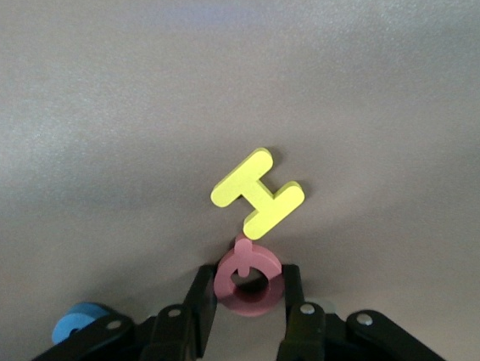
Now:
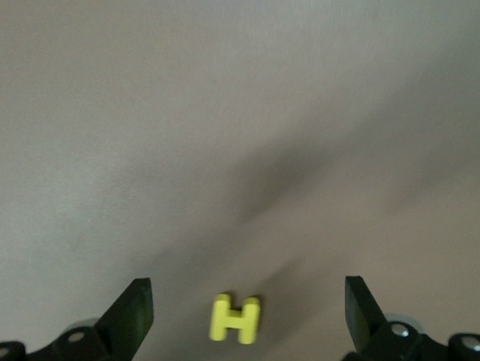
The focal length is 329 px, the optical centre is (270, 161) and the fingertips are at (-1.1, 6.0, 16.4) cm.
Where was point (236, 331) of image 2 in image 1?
[249, 209]
